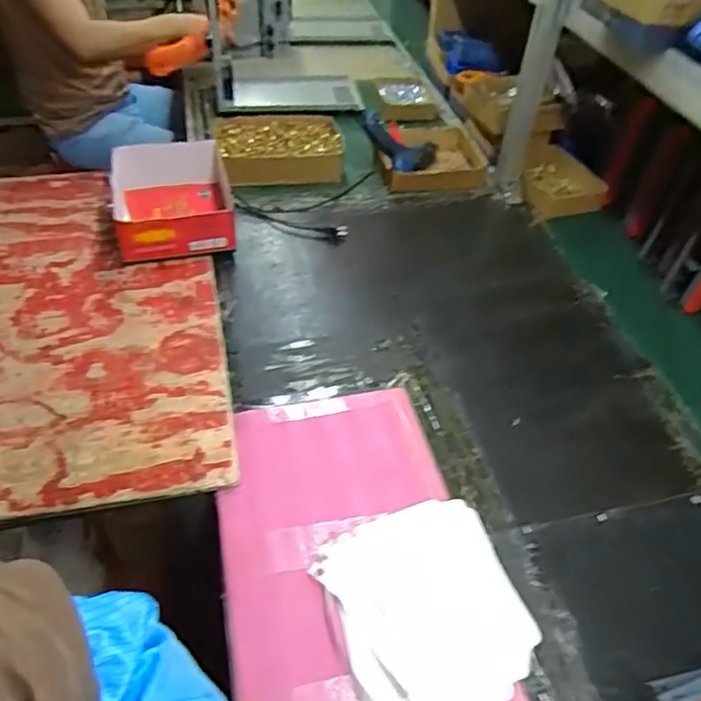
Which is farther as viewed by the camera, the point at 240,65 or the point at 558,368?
the point at 240,65

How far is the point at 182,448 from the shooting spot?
799 millimetres

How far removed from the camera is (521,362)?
0.992 meters

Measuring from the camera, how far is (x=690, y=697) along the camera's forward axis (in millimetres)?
547

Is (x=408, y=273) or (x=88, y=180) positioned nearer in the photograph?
(x=408, y=273)

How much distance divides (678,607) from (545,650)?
0.177m

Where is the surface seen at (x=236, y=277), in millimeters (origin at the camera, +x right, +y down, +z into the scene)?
(-208, -133, 1090)

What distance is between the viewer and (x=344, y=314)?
1037mm

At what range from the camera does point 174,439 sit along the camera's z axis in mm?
808

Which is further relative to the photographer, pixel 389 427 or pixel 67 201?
pixel 67 201

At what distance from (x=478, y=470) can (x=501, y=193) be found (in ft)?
2.496

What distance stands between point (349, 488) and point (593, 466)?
345mm

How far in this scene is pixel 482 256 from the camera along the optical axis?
3.851 feet

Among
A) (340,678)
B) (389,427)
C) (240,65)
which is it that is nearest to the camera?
(340,678)

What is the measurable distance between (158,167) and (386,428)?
30.94 inches

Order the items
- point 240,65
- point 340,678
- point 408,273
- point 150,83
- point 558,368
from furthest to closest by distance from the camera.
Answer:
point 150,83 > point 240,65 > point 408,273 > point 558,368 > point 340,678

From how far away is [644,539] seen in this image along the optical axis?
0.754 m

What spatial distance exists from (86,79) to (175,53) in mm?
464

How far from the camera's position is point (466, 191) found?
133.5 cm

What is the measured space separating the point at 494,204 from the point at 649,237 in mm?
322

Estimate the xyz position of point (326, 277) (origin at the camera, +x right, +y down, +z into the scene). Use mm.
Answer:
(-45, -134, 1104)

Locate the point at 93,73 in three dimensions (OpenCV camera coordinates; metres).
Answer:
(-0.831, -0.896, 1.936)

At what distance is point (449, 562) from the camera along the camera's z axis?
707 millimetres
